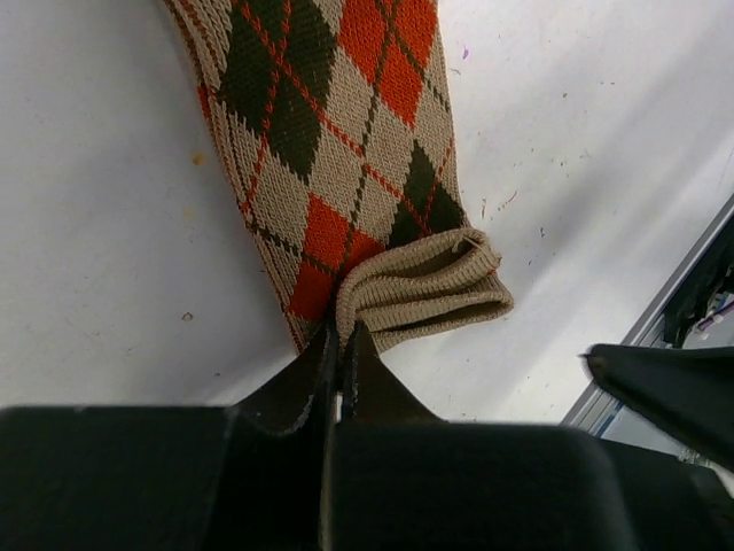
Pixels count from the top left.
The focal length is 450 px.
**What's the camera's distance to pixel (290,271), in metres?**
Depth: 0.128 m.

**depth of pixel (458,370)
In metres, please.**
Close to 0.220 m.

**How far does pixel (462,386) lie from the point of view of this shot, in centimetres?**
22.9 cm.

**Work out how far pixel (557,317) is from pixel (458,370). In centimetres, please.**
I'd say 8.7 cm.

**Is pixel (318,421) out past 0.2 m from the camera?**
No

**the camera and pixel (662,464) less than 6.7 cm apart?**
No

